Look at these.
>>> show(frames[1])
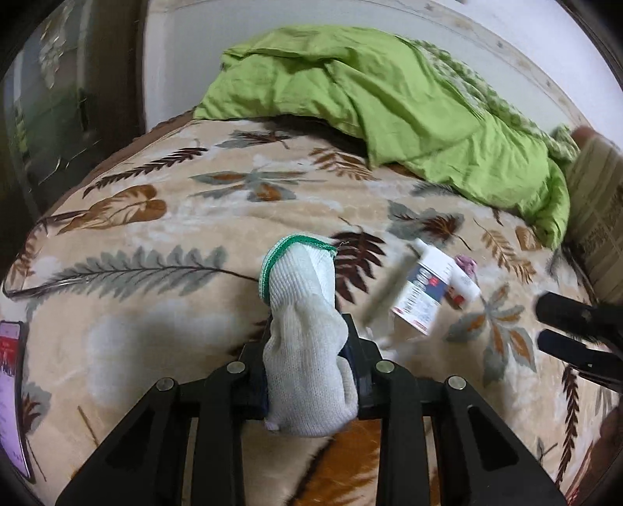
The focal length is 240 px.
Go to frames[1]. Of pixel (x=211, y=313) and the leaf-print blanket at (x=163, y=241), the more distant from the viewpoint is the leaf-print blanket at (x=163, y=241).
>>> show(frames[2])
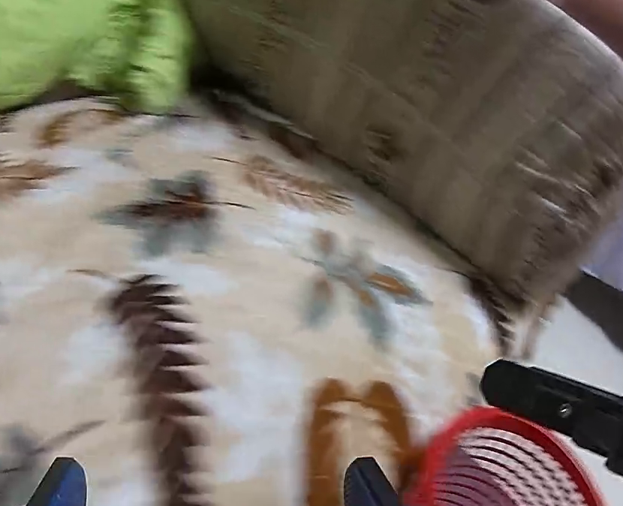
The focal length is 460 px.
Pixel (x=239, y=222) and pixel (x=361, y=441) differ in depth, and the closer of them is pixel (x=361, y=441).
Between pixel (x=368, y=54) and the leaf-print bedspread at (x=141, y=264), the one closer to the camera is the leaf-print bedspread at (x=141, y=264).
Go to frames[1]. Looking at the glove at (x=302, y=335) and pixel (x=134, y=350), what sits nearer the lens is the glove at (x=302, y=335).
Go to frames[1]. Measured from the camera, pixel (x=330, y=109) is 38 centimetres away.
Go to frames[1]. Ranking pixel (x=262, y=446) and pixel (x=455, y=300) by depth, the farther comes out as pixel (x=455, y=300).
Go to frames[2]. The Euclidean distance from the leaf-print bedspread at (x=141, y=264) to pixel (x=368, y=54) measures 42 centimetres.
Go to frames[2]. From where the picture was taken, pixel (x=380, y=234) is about 54 centimetres away.
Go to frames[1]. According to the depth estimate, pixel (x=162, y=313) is 16 centimetres from the camera.
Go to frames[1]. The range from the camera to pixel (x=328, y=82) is 37 centimetres.
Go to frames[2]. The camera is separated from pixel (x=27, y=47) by 52 centimetres.
